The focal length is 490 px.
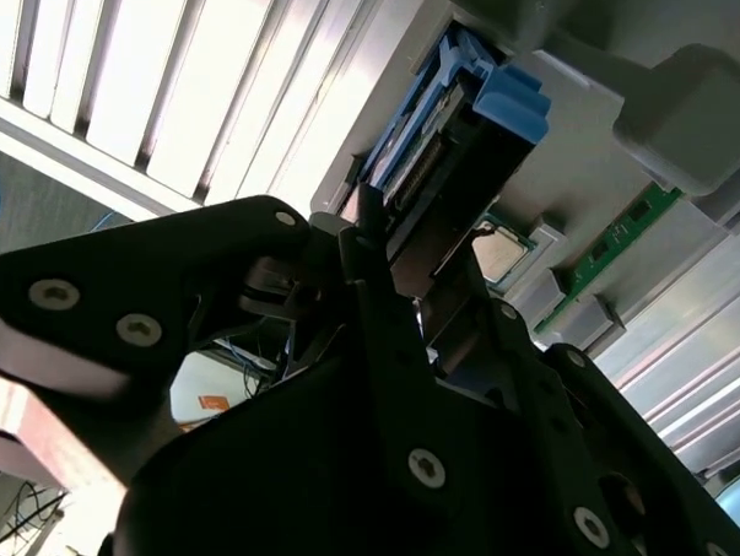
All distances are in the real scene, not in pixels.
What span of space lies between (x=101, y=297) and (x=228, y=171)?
23.9 centimetres

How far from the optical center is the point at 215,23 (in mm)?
249

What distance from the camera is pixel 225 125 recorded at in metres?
0.279

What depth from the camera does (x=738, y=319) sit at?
0.309 meters

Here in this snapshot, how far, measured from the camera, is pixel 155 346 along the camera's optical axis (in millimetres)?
67

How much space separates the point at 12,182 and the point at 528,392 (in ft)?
5.115

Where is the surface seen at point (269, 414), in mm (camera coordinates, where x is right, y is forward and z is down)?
(-15, 70, 20)

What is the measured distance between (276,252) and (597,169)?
0.725 ft

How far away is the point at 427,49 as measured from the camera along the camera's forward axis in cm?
23.6

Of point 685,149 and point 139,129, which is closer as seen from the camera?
point 685,149

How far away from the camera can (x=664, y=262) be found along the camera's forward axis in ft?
0.953

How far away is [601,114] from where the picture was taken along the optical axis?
9.70 inches

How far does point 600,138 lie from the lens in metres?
0.253

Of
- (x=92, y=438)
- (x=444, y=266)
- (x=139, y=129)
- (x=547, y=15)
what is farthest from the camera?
(x=139, y=129)

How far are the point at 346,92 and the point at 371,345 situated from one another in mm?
212

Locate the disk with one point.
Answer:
(459, 111)

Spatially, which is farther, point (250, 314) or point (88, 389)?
point (250, 314)

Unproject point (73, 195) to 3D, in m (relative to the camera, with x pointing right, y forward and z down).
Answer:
(-0.791, 1.270, -0.219)
